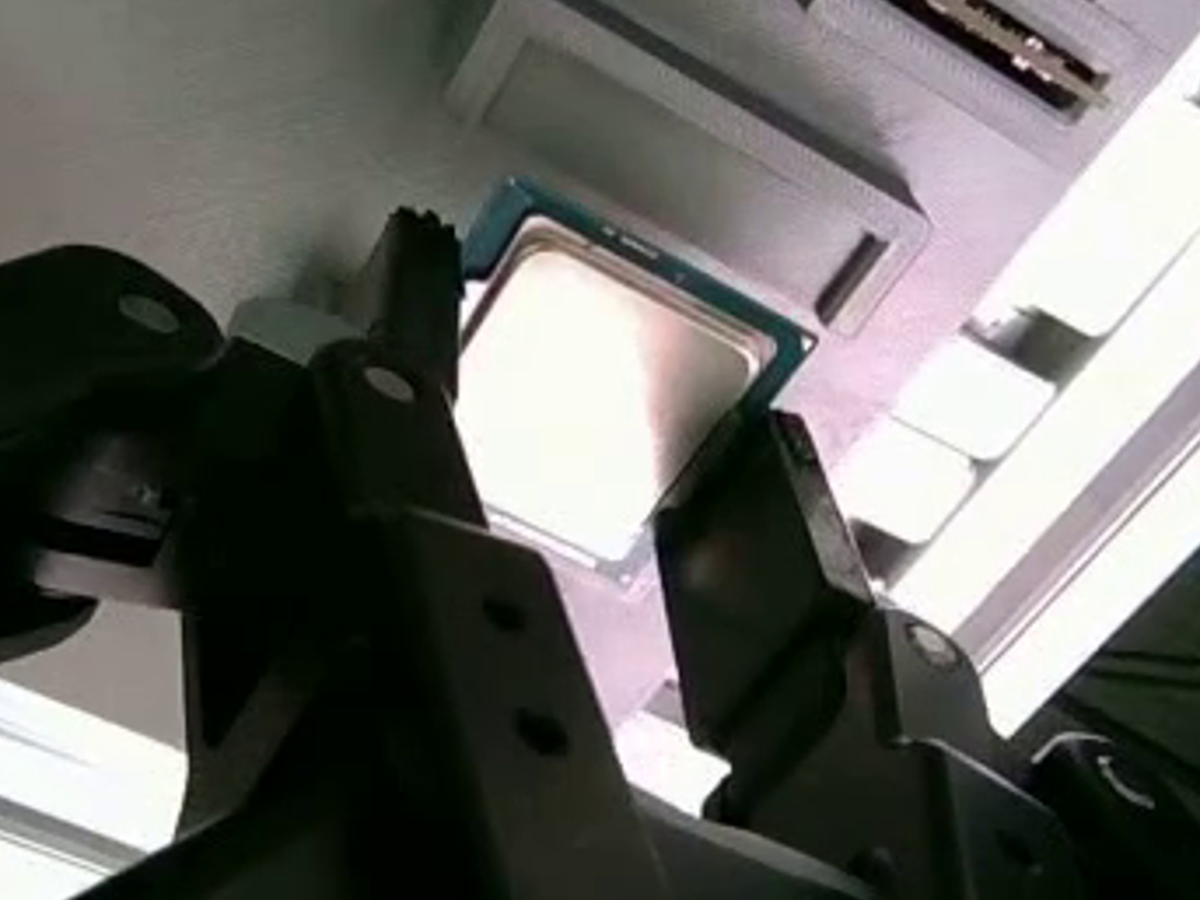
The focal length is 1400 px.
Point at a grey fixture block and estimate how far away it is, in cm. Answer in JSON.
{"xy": [617, 117], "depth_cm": 15.7}
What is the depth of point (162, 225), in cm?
17.5
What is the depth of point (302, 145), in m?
0.169
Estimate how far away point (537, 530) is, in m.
0.155
